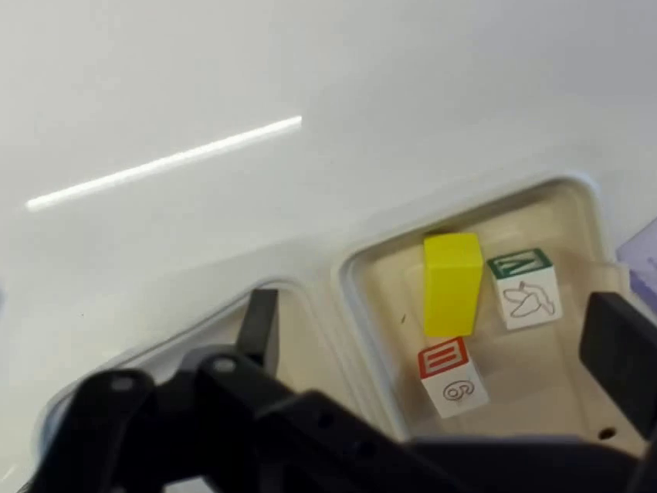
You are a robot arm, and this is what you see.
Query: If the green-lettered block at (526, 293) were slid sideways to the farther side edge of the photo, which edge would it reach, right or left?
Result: left
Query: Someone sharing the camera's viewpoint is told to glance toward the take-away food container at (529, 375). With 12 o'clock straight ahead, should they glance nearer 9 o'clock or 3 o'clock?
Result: 3 o'clock
